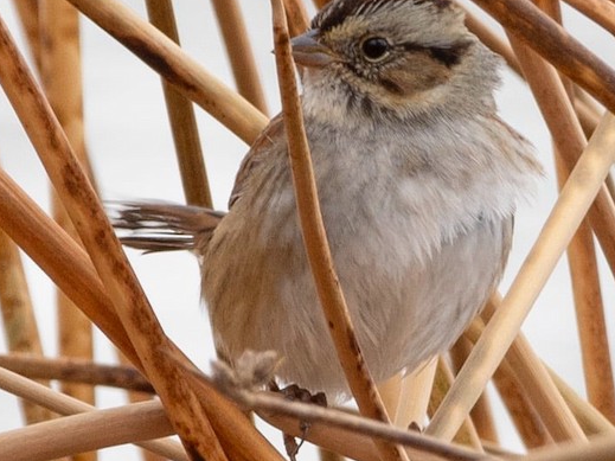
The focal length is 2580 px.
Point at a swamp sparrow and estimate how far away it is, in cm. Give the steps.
Position in the image: (369, 190)
Edges: (231, 363), (468, 31)
Size in the image = sqrt((468 - 231)**2 + (363 - 31)**2) = 408 px
Actual size ~ 8.2 cm
Depth = focal length * actual size / size in the image = 2580 * 8.2 / 408 = 51.9 cm
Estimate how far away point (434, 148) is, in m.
0.523
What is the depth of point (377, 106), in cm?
52.8
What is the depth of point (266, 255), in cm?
51.1
